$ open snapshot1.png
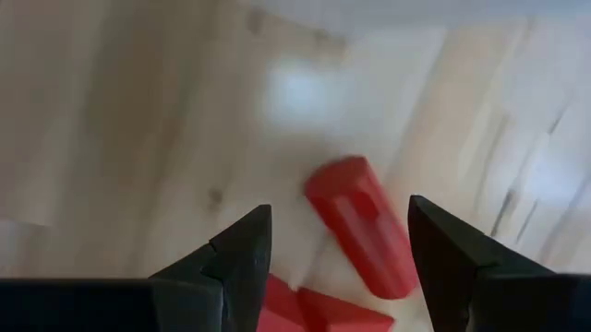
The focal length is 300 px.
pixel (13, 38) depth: 96 mm
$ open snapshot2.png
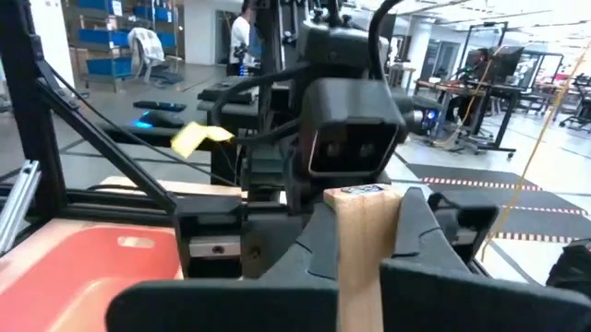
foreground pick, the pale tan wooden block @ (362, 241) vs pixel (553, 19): the pale tan wooden block @ (362, 241)
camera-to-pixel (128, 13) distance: 3707 mm
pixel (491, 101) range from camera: 4191 mm
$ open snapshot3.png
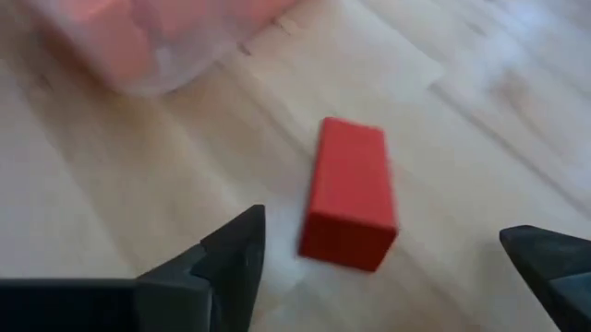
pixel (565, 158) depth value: 142 mm
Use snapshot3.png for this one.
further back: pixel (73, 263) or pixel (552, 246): pixel (73, 263)
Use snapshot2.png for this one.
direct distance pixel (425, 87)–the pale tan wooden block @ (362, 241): 5152 mm
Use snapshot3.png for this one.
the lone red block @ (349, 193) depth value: 105 mm
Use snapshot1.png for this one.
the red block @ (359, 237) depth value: 123 mm
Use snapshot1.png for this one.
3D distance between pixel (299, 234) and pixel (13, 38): 124 mm
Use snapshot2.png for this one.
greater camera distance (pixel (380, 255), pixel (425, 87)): pixel (425, 87)
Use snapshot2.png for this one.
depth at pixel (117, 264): 413 mm
